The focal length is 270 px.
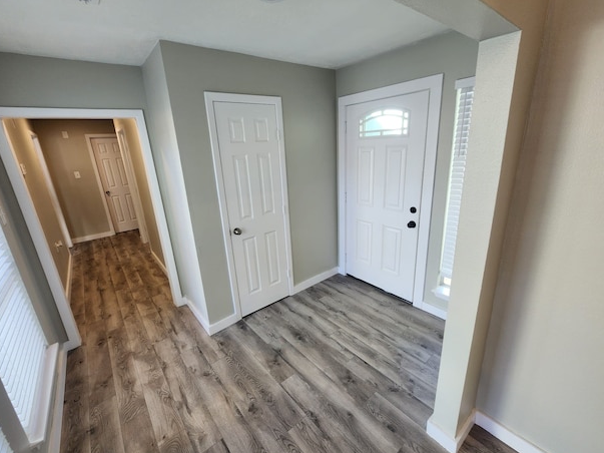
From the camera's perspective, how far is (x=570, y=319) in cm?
115

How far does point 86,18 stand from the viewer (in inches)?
56.2

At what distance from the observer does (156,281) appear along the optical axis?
3474 millimetres

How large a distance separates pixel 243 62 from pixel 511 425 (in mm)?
2972

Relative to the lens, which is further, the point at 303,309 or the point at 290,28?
the point at 303,309

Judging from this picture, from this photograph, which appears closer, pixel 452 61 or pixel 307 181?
pixel 452 61

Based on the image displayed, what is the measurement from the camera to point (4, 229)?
1771mm

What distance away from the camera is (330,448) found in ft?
4.92

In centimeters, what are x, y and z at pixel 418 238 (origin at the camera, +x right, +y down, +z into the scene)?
(107, 11, 248)

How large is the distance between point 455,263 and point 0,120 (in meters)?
2.98

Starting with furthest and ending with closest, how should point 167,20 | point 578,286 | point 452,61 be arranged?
point 452,61 > point 167,20 > point 578,286

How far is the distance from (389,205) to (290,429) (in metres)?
1.98

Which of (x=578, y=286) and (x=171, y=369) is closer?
(x=578, y=286)

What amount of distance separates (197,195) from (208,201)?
0.11 metres

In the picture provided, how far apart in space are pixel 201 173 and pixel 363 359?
1.93 m

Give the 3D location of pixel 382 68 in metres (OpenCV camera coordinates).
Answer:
(0.71, -1.40, 2.35)

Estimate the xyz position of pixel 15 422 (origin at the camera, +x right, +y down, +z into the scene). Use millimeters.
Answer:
(-1241, 847, 1149)

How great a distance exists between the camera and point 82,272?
3.84 metres

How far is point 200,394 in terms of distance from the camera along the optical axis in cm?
186

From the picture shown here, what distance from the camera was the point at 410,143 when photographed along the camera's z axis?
2326mm

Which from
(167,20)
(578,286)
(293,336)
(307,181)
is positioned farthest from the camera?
(307,181)

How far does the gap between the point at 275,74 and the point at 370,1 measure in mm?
1112

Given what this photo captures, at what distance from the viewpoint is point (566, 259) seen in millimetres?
1109
